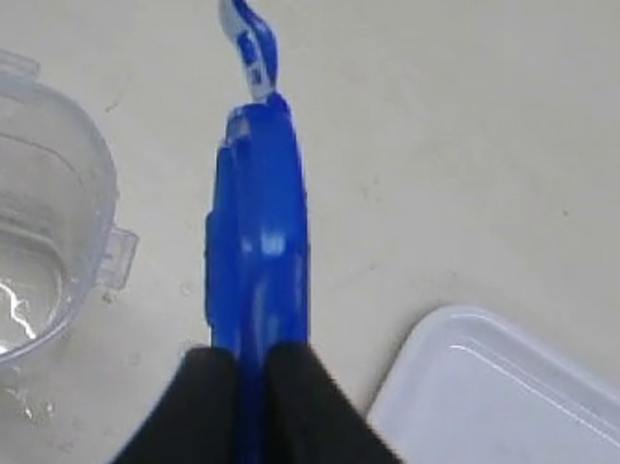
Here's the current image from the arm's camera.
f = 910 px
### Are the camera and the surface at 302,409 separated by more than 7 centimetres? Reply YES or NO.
YES

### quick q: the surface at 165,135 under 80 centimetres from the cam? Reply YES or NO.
YES

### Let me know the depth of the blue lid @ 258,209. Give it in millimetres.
124 millimetres

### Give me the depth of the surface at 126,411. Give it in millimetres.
378 millimetres

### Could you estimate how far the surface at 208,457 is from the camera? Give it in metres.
0.086 metres

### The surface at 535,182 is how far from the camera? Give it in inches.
18.1 inches

